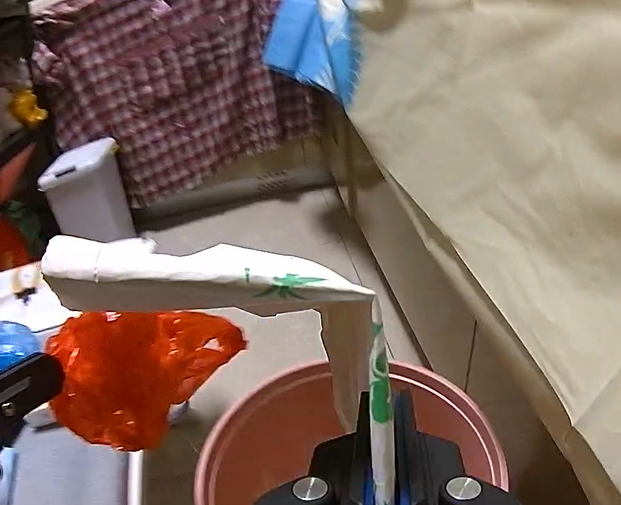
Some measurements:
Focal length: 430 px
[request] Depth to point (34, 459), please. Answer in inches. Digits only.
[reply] 11.7
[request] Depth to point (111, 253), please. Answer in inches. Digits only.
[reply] 3.3
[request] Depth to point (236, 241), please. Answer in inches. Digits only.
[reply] 46.7
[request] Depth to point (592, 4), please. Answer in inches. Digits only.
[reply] 5.0
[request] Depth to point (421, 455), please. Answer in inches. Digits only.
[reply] 3.3
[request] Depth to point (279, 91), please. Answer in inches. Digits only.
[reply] 45.8
